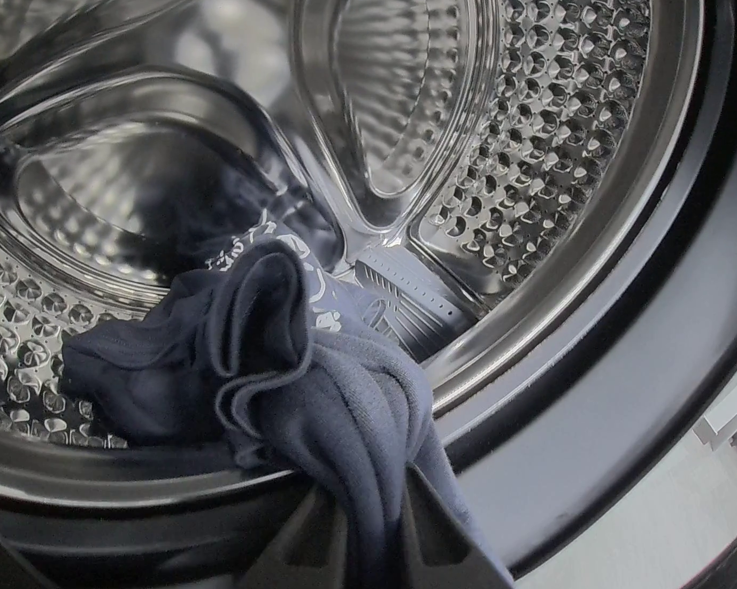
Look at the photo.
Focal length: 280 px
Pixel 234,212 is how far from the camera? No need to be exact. 24 cm
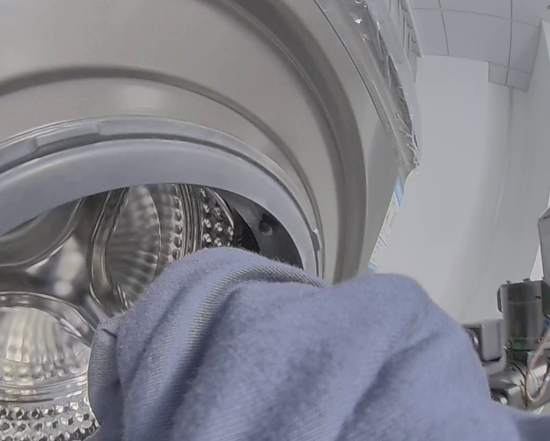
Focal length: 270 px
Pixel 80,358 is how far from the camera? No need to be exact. 32 cm
